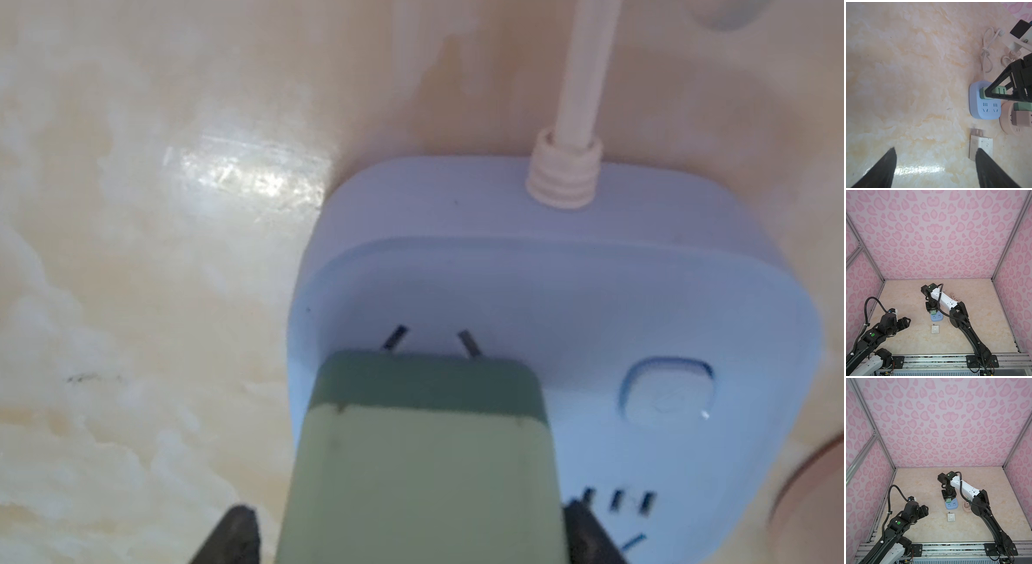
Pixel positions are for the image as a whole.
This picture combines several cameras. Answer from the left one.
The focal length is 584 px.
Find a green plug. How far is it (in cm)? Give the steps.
Pixel: (421, 514)
Opposite edges: (280, 538), (566, 538)
Size in pixels = 566 − 280 = 286 px
Actual size ≈ 4.0 cm
Distance = focal length × actual size ÷ size in pixels = 584 × 4.0 ÷ 286 = 8.2 cm
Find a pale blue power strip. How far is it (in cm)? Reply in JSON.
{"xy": [564, 299], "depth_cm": 9.9}
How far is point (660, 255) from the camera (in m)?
0.096
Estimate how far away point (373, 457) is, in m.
0.088
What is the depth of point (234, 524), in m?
0.087
